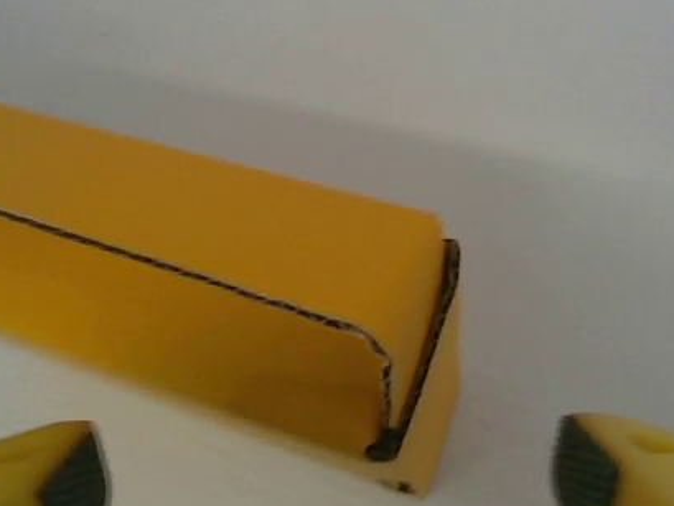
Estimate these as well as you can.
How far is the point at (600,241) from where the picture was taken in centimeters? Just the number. 21
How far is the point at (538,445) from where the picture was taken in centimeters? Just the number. 19
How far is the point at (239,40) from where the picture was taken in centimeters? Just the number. 27
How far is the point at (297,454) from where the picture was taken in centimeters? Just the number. 21
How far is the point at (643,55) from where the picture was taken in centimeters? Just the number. 24
